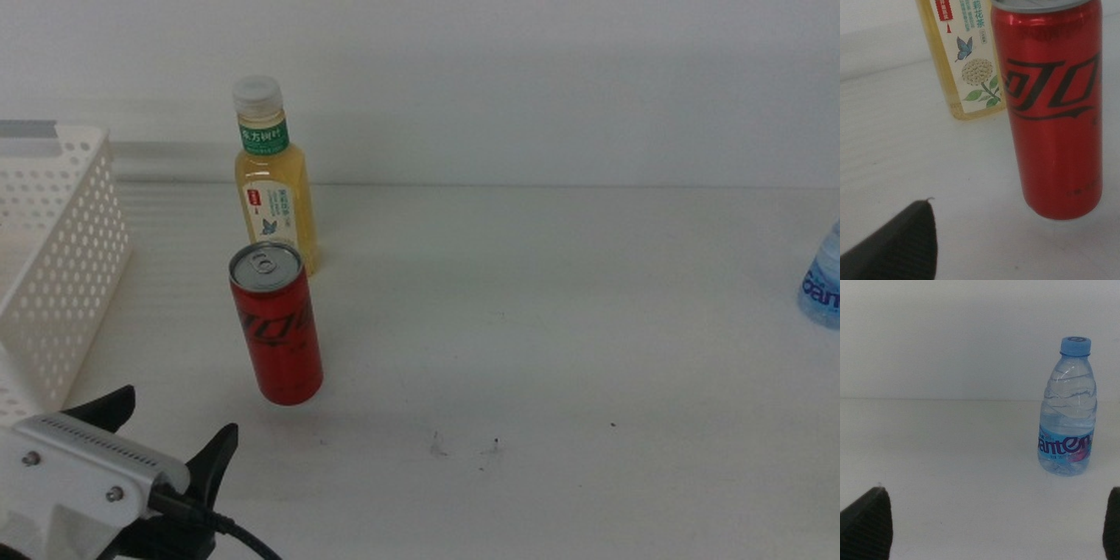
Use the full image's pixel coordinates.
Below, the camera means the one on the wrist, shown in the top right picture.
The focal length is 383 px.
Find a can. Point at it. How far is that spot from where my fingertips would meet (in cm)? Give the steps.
Where the fingertips would meet: pixel (1051, 227), depth ≈ 11.9 cm
Can: pixel (1055, 94), depth ≈ 19.4 cm
Ahead = object depth - fingertip depth = 19.4 - 11.9 = 7.5 cm
Right of the fingertips ≈ 0.5 cm
Down from the fingertips ≈ -4.8 cm
Distance = √(ahead² + right² + down²) = √(7.5² + 0.5² + (-4.8)²) = 8.9 cm
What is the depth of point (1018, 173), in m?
0.301
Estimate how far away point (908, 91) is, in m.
0.432
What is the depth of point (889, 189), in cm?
30.0
